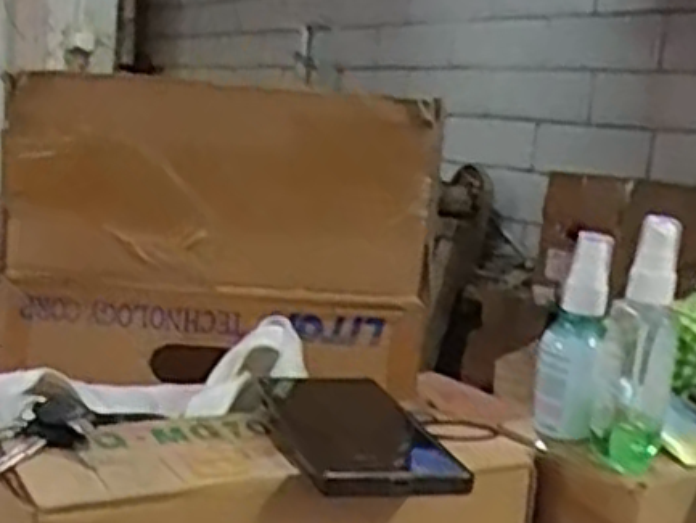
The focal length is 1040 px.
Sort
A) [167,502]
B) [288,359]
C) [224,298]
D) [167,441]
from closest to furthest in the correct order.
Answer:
[167,502]
[167,441]
[288,359]
[224,298]

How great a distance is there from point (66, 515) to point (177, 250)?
330 millimetres

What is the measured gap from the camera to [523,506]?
0.587m

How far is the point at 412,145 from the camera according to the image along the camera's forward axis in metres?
0.756

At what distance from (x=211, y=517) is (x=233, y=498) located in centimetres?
1.4

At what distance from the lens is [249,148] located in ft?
2.422

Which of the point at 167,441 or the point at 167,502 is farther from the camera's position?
the point at 167,441

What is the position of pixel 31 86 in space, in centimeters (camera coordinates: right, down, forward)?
(-21.8, -12.1, 71.4)

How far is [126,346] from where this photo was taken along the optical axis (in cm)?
76.9

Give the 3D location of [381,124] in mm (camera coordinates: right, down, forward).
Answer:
(24, -97, 745)

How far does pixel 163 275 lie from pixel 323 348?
0.433 ft

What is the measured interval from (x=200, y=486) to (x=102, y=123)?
32.9cm

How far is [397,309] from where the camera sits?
0.775 meters

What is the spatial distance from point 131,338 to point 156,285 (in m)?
0.044

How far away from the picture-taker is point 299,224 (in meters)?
0.766

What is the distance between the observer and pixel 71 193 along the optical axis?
772 millimetres

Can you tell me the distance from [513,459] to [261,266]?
0.262 m

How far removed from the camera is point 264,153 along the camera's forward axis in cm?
74.2

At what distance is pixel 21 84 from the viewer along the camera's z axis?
71.2 cm

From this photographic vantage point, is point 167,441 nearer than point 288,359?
Yes

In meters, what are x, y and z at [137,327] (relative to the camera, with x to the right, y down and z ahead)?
(-0.156, 0.049, 0.765)

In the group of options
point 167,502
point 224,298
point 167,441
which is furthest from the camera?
point 224,298

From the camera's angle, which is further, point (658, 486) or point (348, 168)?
point (348, 168)
